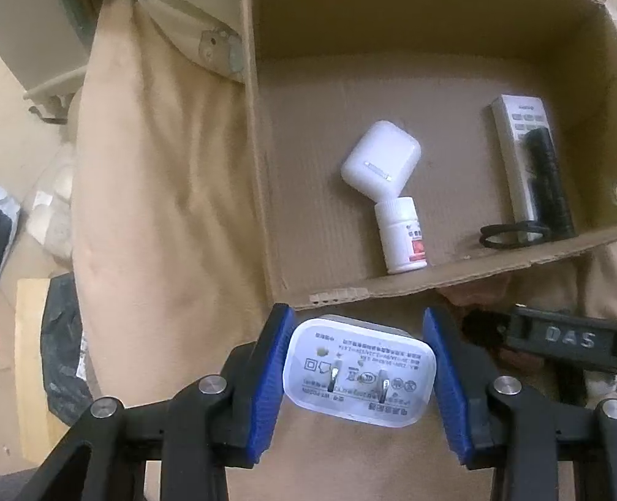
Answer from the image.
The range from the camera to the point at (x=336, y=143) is 26 centimeters.
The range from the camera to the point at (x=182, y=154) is 28 centimeters.
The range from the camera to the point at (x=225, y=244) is 26 centimeters.
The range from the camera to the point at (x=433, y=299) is 25 centimeters.
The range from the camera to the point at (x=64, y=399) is 53 centimeters.
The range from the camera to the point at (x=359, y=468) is 22 centimeters.
